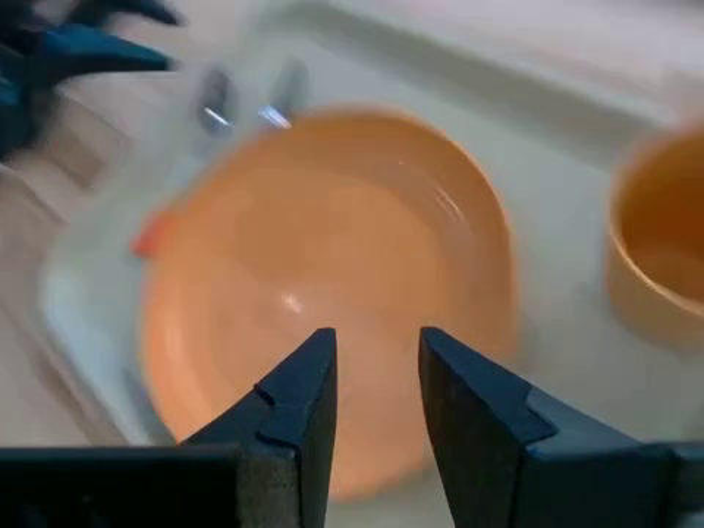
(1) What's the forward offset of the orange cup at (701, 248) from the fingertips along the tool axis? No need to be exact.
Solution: Approx. 14 centimeters.
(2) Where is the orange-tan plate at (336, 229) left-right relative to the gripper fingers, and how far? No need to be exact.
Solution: 1 centimeter to the left.
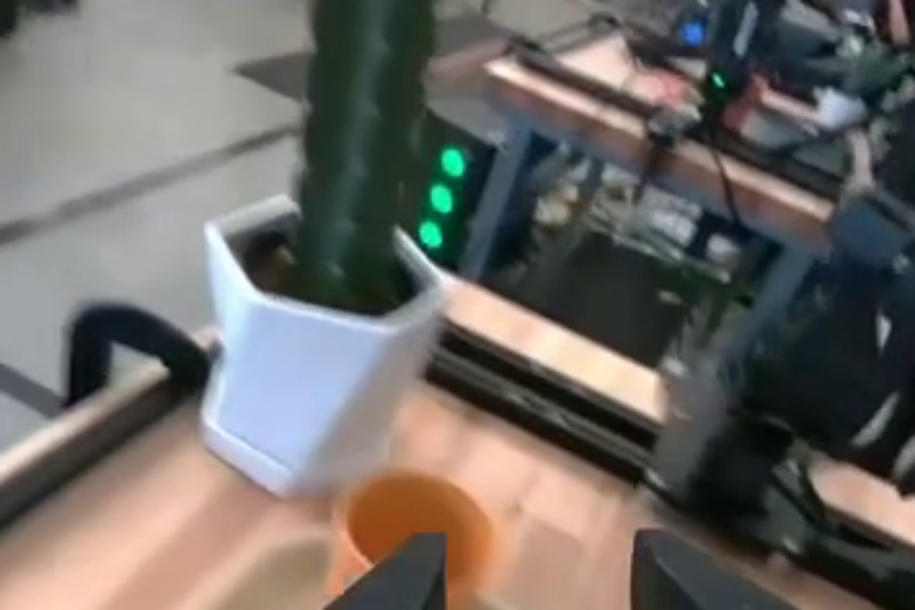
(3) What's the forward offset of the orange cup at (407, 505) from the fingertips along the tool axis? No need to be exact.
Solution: Approx. 28 centimeters.
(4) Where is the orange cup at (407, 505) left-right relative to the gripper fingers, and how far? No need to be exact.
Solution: 4 centimeters to the left.
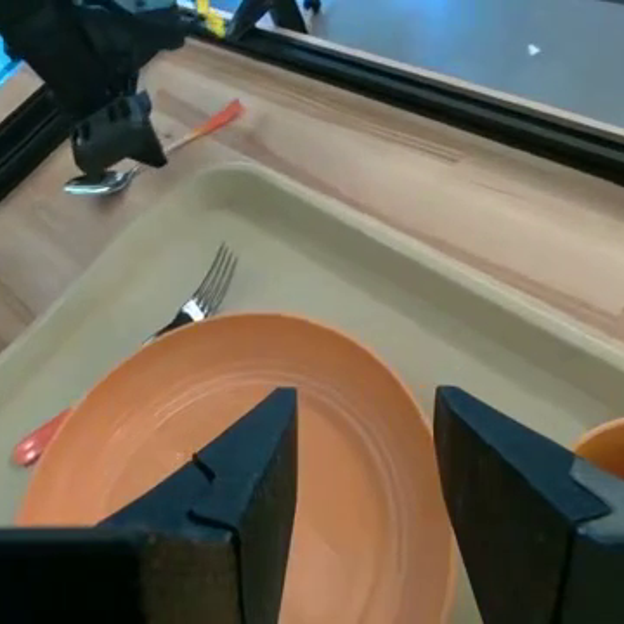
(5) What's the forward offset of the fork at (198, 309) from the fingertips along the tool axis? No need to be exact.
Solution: Approx. 27 centimeters.
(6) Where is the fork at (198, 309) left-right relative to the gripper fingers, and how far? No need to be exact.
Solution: 9 centimeters to the left.
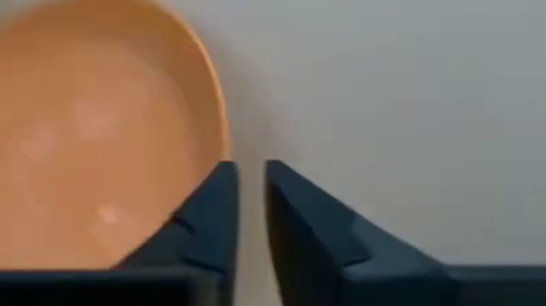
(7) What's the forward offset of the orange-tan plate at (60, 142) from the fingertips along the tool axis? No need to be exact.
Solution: Approx. 16 centimeters.
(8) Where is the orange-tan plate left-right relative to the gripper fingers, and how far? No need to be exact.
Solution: 11 centimeters to the left.
